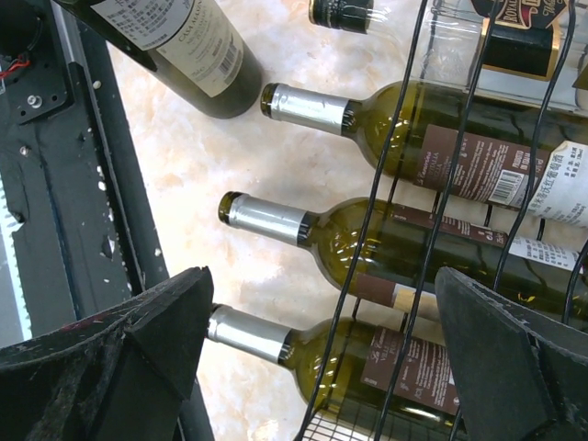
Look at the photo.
1. Find the distance between the surface at (260, 331) and the camera. In m, please. Roughly is fine. Answer in a sentence.
It's 0.30 m away.
2. Compare the depth of the surface at (54, 138) and the surface at (493, 370). Which is farther? Answer in a sentence.
The surface at (54, 138) is further.
3. Depth of the surface at (148, 363) from the viewer? In m, please. Roughly is fine. Tell me briefly.
About 0.10 m.
4. Is the surface at (116, 163) farther from the camera than the surface at (397, 153), or is it the other way around? Answer in a sentence.
The surface at (116, 163) sits farther back.
5. Depth of the surface at (50, 368) from the viewer? In m, please. Roughly is fine. Tell me briefly.
Roughly 0.07 m from the viewpoint.
6. distance from the surface at (260, 331) to the surface at (116, 163)? In m, please. Roughly is fine. Answer in a sentence.
My estimate is 0.25 m.
